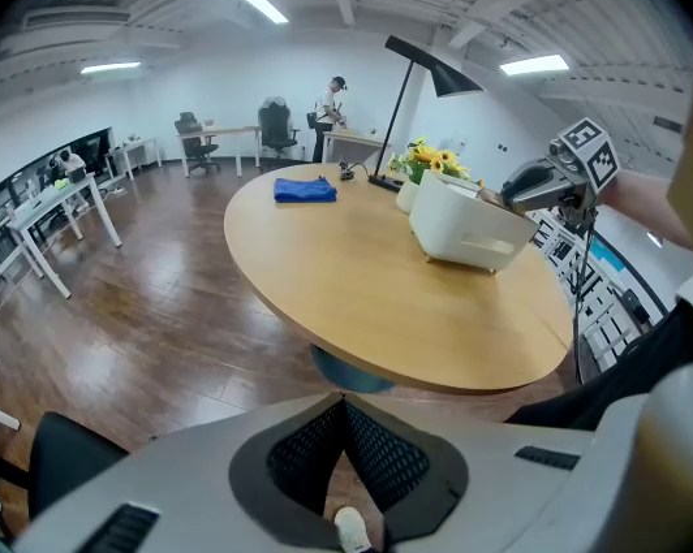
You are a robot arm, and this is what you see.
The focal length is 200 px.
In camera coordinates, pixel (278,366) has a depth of 83.1 cm.
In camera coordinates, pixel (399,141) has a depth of 296.9 cm.
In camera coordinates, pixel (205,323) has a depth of 90.7 cm.
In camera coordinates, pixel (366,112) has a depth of 271.3 cm.
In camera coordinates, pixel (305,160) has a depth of 332.7 cm.
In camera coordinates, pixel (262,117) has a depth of 259.1 cm.
